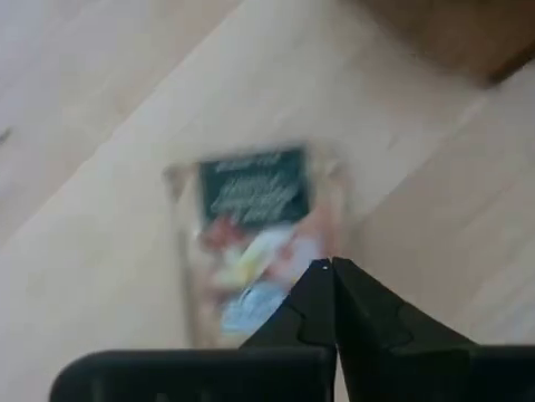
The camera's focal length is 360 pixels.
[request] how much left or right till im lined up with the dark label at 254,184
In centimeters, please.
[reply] left by 2.5 centimeters
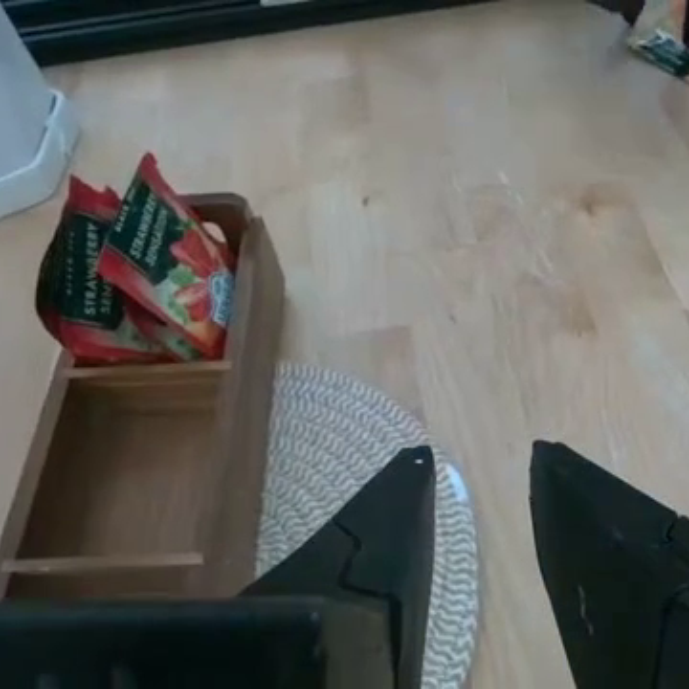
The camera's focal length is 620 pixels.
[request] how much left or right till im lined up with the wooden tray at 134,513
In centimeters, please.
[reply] left by 13.3 centimeters
